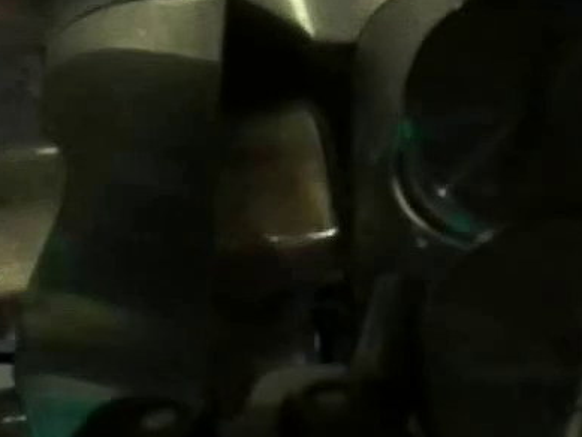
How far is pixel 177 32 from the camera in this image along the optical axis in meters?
0.220

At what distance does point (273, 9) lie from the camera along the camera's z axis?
22.3 cm

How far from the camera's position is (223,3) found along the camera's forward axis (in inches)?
8.65

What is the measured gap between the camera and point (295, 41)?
0.228 meters

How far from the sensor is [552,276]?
14.4cm
